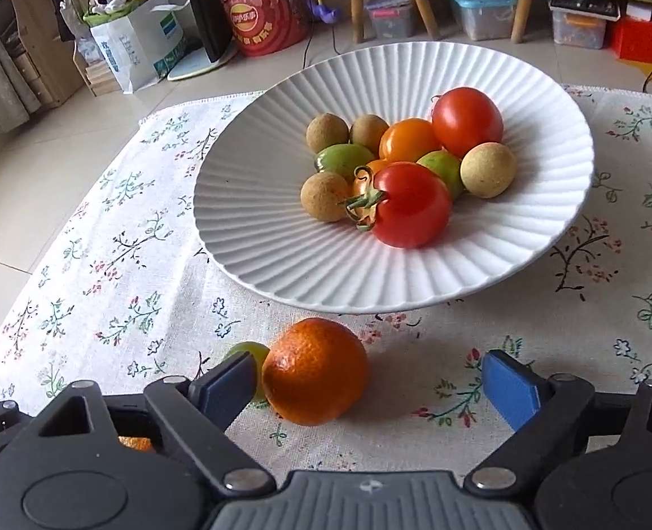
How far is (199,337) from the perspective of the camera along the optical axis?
0.212 m

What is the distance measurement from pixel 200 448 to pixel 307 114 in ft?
0.762

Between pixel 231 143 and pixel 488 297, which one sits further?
pixel 231 143

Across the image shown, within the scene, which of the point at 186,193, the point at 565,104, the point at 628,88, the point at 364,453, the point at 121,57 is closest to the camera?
the point at 364,453

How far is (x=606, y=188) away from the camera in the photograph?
0.192 meters

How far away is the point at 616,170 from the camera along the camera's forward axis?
19.7 centimetres

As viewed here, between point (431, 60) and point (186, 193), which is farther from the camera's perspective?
point (186, 193)

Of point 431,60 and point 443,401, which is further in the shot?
point 431,60

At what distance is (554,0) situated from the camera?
0.769 meters

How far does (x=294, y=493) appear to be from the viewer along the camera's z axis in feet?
0.178

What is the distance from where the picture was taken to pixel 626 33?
0.714 m

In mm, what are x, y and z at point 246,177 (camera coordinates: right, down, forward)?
(-46, -49, 232)

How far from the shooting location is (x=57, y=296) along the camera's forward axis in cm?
27.1

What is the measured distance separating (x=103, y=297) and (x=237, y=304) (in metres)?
0.111

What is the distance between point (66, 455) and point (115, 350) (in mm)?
186

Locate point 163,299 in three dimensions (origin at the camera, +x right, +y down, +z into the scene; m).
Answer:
(-0.096, 0.020, 0.235)

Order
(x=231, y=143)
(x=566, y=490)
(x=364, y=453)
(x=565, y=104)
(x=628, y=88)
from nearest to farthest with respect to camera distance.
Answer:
(x=566, y=490)
(x=364, y=453)
(x=565, y=104)
(x=231, y=143)
(x=628, y=88)

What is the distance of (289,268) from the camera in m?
0.178

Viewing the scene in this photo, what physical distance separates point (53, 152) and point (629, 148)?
5.548 ft

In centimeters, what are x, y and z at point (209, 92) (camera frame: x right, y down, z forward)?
(-35.5, -50.8, 114.4)

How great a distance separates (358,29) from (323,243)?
3.493 ft

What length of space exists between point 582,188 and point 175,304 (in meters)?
0.214

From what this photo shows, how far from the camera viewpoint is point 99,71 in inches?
54.63
